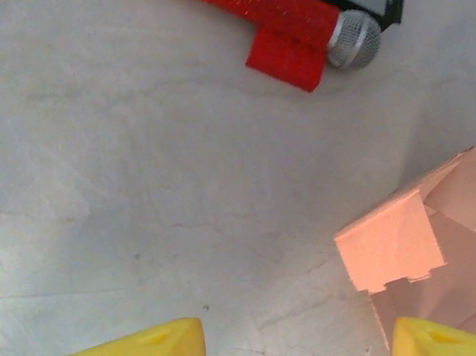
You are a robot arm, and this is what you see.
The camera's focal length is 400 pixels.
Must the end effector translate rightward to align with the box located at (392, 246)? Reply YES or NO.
YES

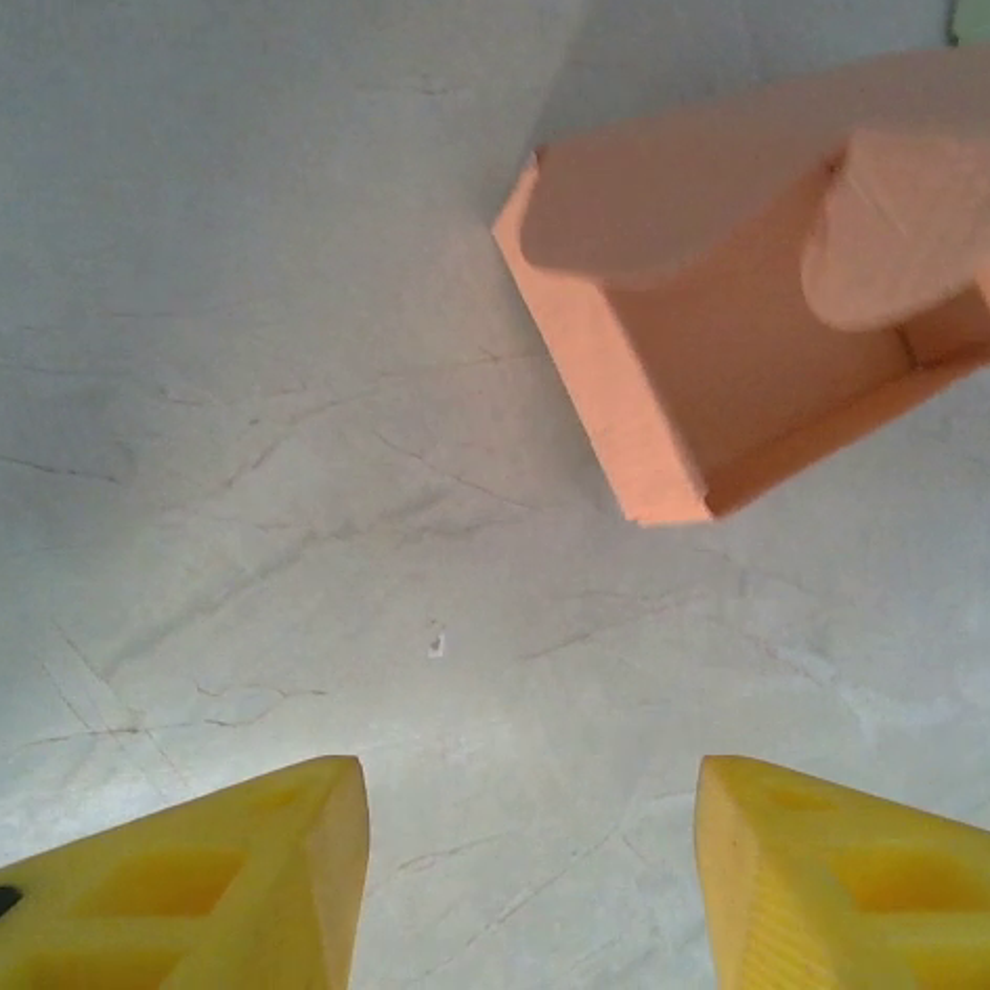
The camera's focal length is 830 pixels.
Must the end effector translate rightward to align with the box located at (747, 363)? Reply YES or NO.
YES

